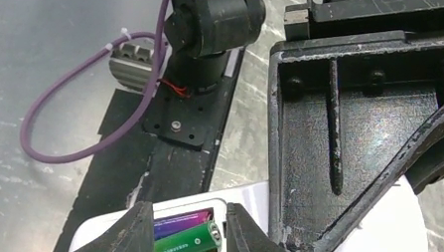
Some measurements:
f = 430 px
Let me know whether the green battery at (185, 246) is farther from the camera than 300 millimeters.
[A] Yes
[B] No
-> [B] No
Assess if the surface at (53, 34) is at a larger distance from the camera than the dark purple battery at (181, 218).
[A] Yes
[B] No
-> [A] Yes
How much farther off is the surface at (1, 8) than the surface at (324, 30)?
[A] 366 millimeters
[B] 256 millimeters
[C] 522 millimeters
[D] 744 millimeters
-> [A] 366 millimeters
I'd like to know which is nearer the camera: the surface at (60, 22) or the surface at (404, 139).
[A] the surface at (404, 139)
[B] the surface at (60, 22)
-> [A] the surface at (404, 139)
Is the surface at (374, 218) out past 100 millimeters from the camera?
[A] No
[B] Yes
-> [B] Yes
